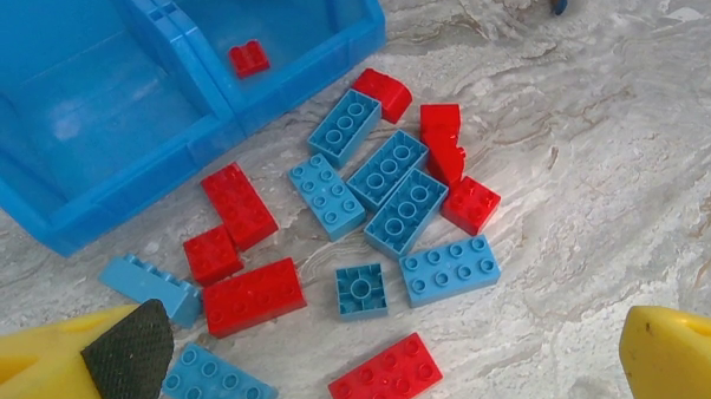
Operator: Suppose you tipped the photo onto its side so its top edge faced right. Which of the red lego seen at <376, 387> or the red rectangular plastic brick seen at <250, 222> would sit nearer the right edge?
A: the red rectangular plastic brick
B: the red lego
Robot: A: the red rectangular plastic brick
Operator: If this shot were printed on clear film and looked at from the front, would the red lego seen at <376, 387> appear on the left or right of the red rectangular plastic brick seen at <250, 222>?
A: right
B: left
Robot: A: right
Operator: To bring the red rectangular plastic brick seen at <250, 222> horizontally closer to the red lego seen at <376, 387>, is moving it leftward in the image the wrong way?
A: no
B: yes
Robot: B: yes
